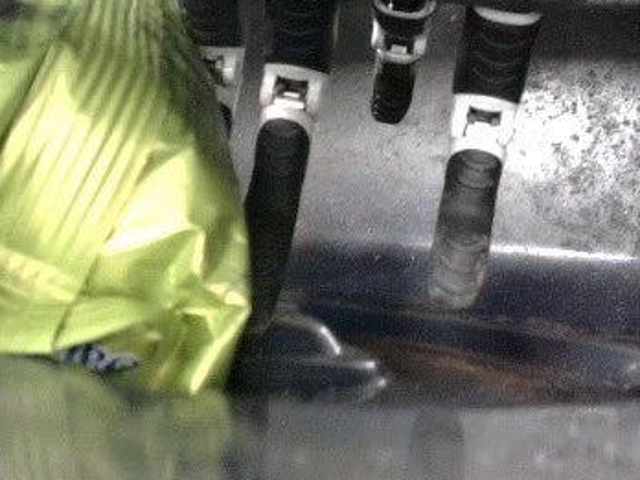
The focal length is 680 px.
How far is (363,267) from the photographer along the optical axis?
12.67 inches

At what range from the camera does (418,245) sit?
313 mm

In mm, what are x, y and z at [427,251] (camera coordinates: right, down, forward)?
(49, 6, 311)

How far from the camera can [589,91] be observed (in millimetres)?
287

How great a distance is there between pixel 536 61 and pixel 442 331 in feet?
0.43

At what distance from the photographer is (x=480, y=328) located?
0.26m

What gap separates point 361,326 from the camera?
0.933 ft

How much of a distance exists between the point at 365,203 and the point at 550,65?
109mm

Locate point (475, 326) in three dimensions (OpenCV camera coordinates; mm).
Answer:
(60, 34, 261)

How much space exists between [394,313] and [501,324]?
0.04m

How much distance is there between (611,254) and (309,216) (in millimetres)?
145

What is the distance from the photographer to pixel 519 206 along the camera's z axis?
0.30m

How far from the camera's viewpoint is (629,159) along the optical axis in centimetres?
27.6

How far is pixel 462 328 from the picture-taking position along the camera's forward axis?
0.26 meters
